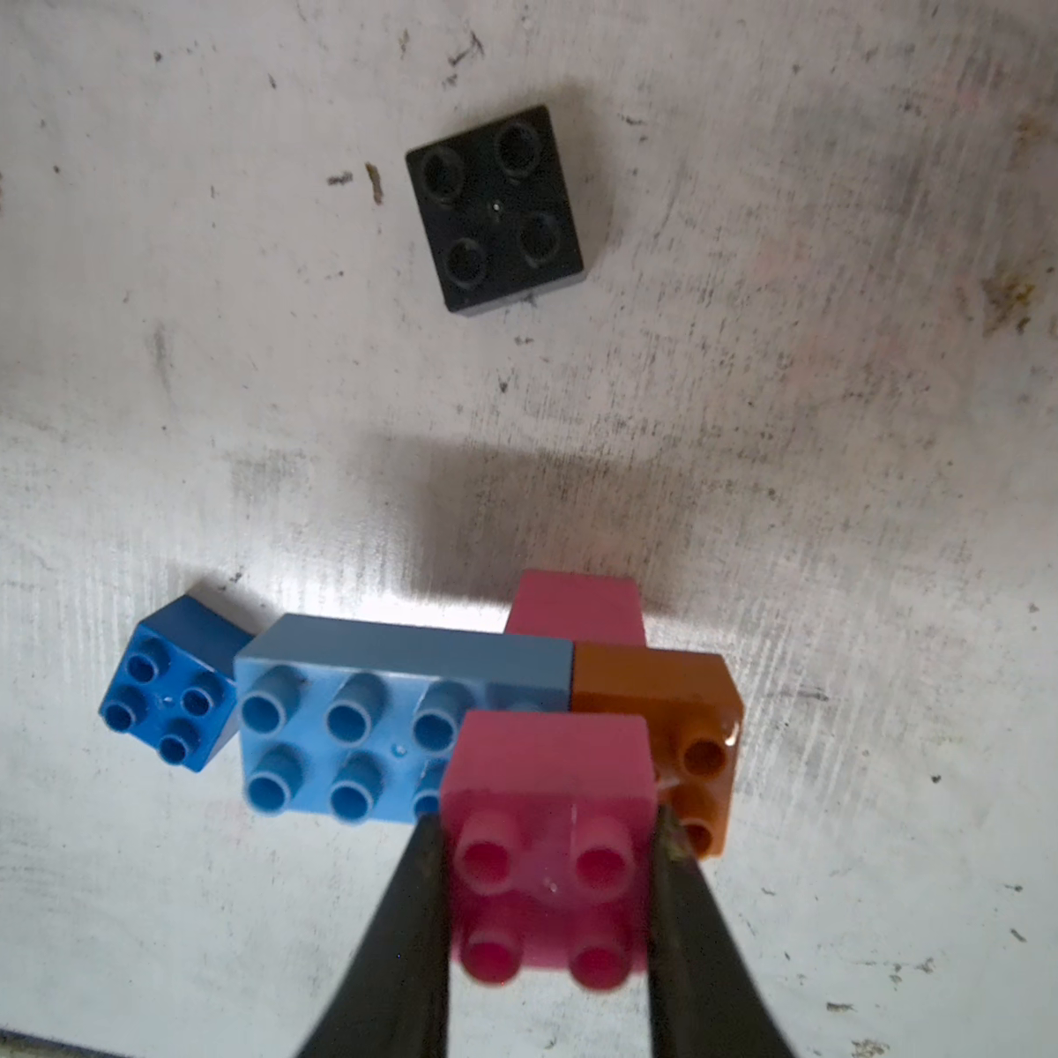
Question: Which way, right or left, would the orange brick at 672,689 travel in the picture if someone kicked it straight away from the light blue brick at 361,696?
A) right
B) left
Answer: A)

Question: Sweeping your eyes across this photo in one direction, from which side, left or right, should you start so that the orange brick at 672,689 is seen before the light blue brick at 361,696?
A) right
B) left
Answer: A)

